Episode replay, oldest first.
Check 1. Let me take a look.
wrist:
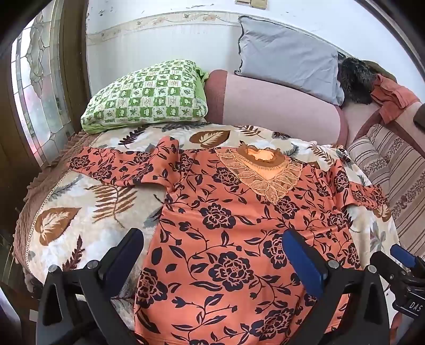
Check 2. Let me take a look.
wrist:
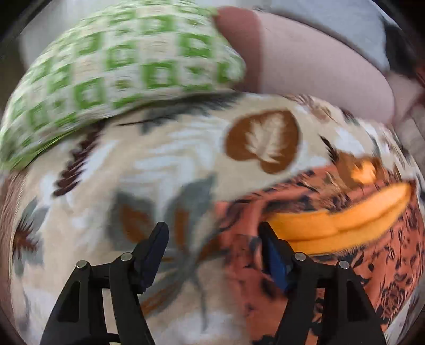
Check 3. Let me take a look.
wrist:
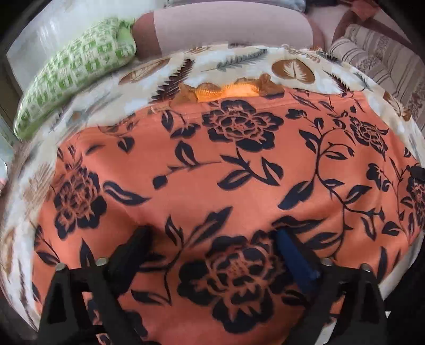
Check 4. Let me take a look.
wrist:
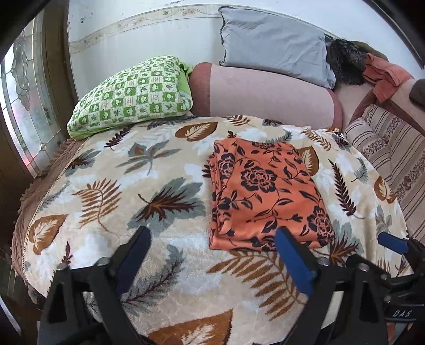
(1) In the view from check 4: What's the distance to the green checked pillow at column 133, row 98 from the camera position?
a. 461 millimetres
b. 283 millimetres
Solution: a. 461 millimetres
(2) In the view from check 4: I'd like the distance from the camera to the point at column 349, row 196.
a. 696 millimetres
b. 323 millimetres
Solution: b. 323 millimetres
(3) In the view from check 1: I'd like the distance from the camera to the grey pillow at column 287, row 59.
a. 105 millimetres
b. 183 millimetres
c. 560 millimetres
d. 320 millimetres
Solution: c. 560 millimetres
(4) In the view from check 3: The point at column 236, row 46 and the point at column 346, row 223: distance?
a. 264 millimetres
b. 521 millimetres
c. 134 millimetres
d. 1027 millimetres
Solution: b. 521 millimetres
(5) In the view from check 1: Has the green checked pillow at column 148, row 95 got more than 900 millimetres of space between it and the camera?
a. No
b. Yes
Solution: a. No
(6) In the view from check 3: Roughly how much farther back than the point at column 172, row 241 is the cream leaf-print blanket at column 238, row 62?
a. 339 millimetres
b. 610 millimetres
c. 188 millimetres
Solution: c. 188 millimetres
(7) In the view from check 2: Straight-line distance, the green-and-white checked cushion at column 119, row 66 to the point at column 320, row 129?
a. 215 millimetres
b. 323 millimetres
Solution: b. 323 millimetres
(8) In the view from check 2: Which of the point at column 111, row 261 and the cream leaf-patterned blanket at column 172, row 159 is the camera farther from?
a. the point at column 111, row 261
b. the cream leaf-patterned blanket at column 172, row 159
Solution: b. the cream leaf-patterned blanket at column 172, row 159
